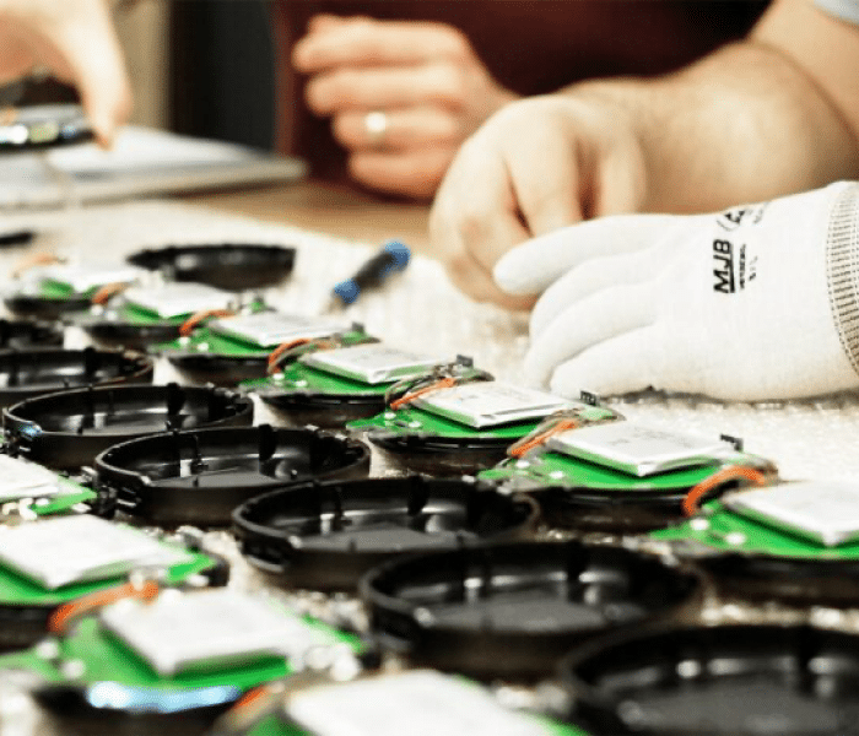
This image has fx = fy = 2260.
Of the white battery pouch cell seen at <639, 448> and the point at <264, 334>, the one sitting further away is the point at <264, 334>.
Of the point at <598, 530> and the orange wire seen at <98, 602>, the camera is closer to the orange wire seen at <98, 602>.
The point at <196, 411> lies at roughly 877 millimeters from the camera.
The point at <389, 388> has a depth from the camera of 891 millimeters.
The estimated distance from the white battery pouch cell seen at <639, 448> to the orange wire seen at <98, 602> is 210 millimeters.
